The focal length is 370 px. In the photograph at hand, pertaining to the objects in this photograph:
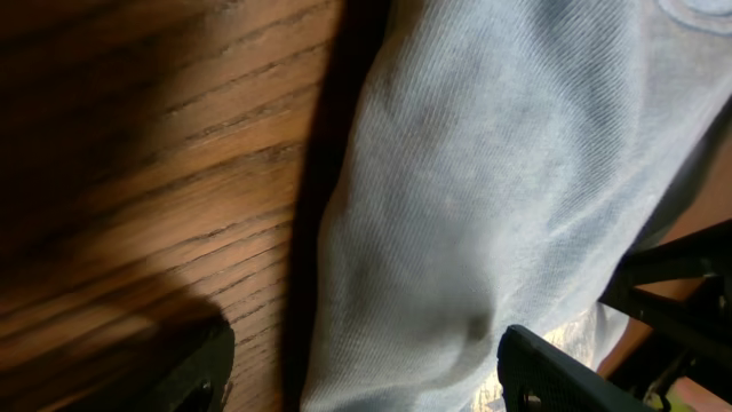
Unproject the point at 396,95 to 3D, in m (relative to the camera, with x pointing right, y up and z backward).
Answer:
(0.006, 0.022, -0.074)

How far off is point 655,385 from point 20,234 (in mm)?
489

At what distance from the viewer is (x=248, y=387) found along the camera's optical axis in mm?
108

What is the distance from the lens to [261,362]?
0.106 m

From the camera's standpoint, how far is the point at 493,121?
0.087m

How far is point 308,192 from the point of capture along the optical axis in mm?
91

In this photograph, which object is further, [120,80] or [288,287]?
[288,287]

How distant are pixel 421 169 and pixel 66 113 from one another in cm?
6.5

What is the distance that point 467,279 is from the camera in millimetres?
102

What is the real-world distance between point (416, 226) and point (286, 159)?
0.111 ft

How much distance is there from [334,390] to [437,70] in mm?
86

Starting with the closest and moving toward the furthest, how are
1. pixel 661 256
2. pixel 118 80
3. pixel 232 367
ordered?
pixel 118 80 → pixel 232 367 → pixel 661 256

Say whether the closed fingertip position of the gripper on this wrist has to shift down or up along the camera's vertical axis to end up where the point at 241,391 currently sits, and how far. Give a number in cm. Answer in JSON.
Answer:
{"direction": "down", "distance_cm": 2.0}

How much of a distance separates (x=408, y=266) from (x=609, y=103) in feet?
0.225

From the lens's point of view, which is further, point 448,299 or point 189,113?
point 448,299

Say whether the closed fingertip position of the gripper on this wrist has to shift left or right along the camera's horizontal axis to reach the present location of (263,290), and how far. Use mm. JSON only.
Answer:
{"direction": "left", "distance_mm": 26}

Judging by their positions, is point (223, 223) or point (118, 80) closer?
point (118, 80)

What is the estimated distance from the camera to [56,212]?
65 mm

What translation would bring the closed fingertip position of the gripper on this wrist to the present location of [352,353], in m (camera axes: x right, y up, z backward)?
(-0.003, -0.004, -0.002)

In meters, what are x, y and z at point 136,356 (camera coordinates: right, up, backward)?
(-0.053, -0.035, -0.085)

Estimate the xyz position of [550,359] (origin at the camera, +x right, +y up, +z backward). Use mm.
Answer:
(36, -30, -72)

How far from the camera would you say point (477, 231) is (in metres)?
0.097

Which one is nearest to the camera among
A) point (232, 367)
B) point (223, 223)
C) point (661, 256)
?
point (223, 223)

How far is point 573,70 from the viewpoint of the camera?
0.091 m

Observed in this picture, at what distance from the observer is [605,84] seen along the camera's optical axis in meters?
0.095

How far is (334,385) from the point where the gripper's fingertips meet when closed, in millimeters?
18

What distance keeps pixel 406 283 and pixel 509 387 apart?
3.6cm
